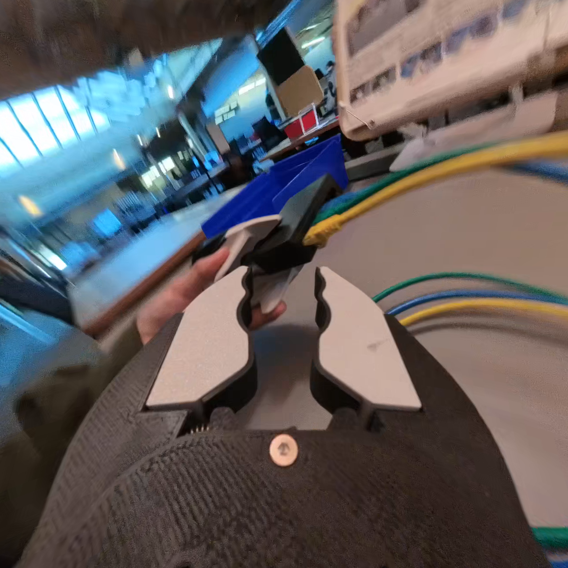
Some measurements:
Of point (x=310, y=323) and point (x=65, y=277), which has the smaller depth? point (x=310, y=323)
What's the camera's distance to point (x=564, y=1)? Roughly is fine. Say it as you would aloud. twenty-five centimetres
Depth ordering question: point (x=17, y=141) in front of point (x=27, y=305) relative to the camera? no
